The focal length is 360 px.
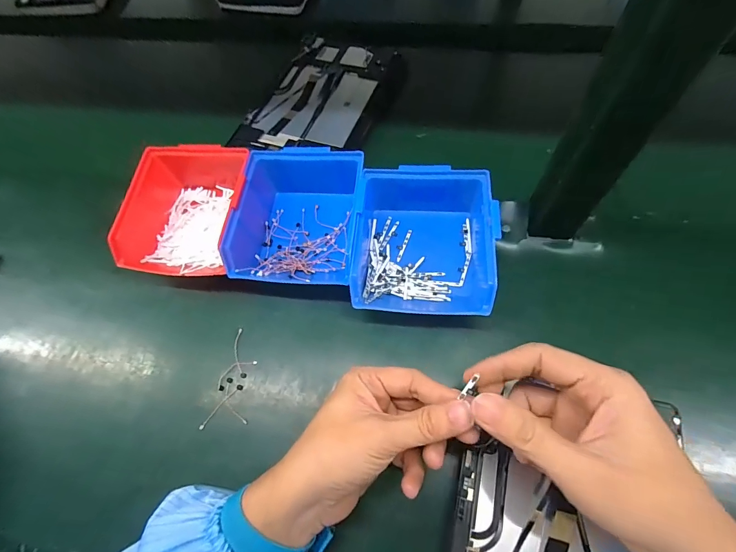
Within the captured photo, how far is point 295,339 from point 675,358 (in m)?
0.352

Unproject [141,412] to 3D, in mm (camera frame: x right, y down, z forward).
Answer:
(-211, 128, 336)

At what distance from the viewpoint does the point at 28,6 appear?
0.633m

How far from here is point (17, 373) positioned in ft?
1.210

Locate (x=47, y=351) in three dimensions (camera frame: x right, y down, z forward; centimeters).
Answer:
(-33.3, 7.8, 37.4)

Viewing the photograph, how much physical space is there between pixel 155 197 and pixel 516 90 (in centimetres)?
76.8

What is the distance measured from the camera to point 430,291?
1.168 feet

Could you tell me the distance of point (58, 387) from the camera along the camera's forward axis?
14.00 inches

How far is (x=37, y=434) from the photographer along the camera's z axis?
13.38 inches

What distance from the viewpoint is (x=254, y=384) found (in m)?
0.339

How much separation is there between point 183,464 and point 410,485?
208mm

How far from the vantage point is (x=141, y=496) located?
0.303m

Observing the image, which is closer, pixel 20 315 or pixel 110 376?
pixel 110 376

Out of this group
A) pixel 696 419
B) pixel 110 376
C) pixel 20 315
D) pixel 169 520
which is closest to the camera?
pixel 169 520

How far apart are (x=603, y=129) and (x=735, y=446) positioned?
10.54 inches

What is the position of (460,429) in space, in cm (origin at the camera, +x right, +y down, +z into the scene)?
(5.6, 9.4, 22.0)

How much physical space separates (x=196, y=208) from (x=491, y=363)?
357 mm

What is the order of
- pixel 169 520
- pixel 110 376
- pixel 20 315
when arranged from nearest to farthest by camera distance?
pixel 169 520 → pixel 110 376 → pixel 20 315

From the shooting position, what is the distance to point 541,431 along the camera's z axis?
0.189 metres

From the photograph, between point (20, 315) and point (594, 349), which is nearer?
point (594, 349)

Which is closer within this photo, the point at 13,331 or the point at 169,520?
the point at 169,520

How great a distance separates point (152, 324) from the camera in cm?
37.2

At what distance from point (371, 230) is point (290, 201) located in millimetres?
105
